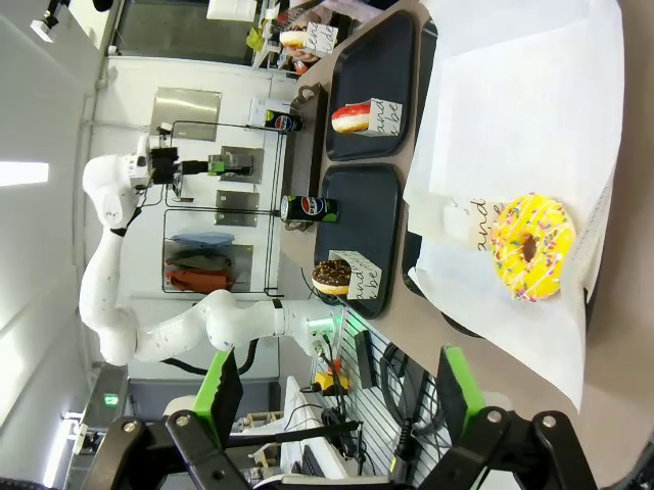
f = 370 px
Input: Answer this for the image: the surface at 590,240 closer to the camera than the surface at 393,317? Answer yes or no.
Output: yes
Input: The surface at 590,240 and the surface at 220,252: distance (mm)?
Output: About 4089 millimetres, straight-line.
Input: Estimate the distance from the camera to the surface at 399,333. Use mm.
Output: Close to 548 millimetres.
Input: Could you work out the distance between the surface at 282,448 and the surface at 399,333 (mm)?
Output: 1177 millimetres or so.
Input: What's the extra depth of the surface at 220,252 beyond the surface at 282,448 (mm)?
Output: My estimate is 2641 millimetres.
